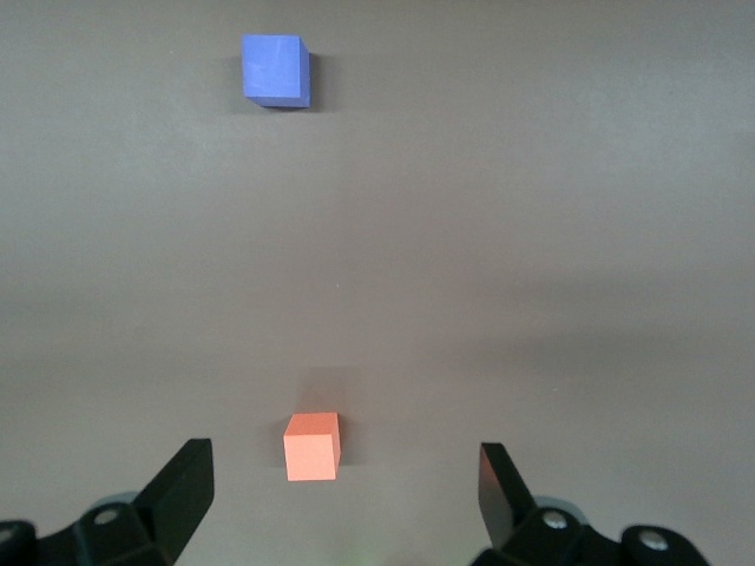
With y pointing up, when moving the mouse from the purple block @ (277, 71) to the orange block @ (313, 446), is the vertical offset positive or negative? negative
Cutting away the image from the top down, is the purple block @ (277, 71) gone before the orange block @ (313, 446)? yes
